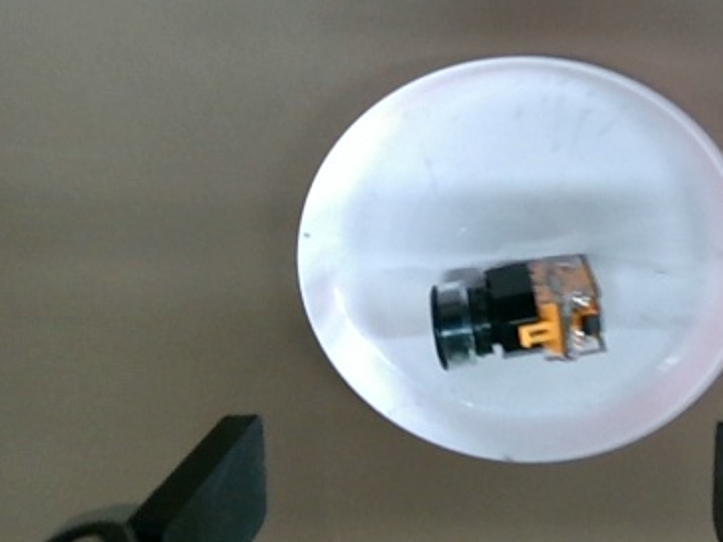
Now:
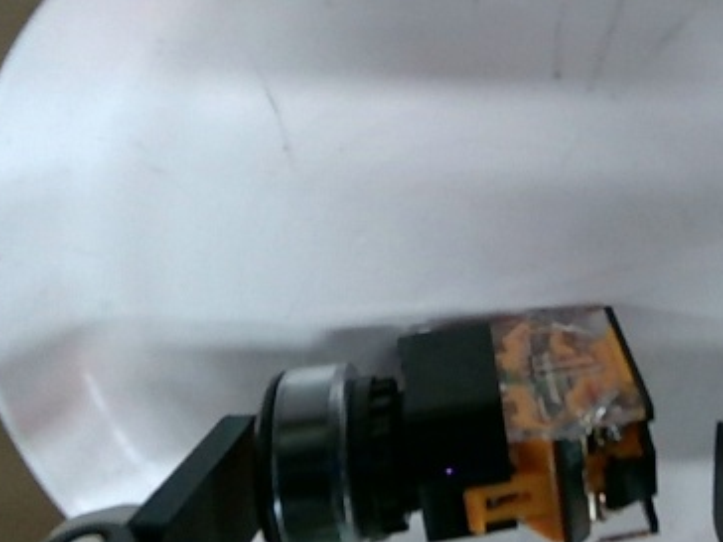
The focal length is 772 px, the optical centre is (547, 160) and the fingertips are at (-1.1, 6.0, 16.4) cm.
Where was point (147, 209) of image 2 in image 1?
[368, 214]
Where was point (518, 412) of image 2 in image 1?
[541, 295]
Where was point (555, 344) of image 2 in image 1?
[557, 270]
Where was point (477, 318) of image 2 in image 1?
[521, 261]
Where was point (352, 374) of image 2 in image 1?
[467, 285]
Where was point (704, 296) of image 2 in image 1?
[626, 248]
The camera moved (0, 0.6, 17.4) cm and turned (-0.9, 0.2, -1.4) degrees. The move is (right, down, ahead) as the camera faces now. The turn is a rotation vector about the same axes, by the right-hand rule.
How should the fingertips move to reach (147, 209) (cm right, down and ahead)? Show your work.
In image 1: (368, 214)
Lens distortion: small
Without the rotation = (368, 214) rotated by (0.9, -0.2, 1.4) degrees = (364, 197)
Shift in x = 364 - 147 = 217 px
Pixels from centre = 364 - 547 = -183 px
Depth = (focal length × move right - pixels from centre × move ahead) / shift = (772 × 0 - (-183) × 17.4) / 217 = (0 - (-3184.2)) / 217 = 3184.2 / 217 = 14.7 cm
Right of the camera = (x - centre x) × depth / focal length = (147 - 547) × 14.7 / 772 = -7.6 cm
Down from the camera = (y - centre y) × depth / focal length = (209 - 160) × 14.7 / 772 = 0.9 cm
Offset = (right, down, depth) - fingertips = (-7.6, 0.9, 14.7) - (-1.1, 6.0, 16.4) = (-6.5, -5.1, -1.7) cm
Between the fingers? no
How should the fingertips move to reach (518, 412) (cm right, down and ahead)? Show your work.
In image 1: (541, 295)
Lens distortion: small
Without the rotation = (541, 295) rotated by (0.9, -0.2, 1.4) degrees = (535, 282)
Shift in y = 282 - 412 = -130 px
Pixels from centre = 282 - 160 = 122 px
Depth = (focal length × move down - pixels from centre × move ahead) / shift = (772 × 0.6 - 122 × 17.4) / (-130) = (463.2 - 2122.8) / (-130) = -1659.6 / (-130) = 12.8 cm
Right of the camera = (x - centre x) × depth / focal length = (518 - 547) × 12.8 / 772 = -0.5 cm
Down from the camera = (y - centre y) × depth / focal length = (412 - 160) × 12.8 / 772 = 4.2 cm
Offset = (right, down, depth) - fingertips = (-0.5, 4.2, 12.8) - (-1.1, 6.0, 16.4) = (0.6, -1.8, -3.6) cm
Between the fingers? no
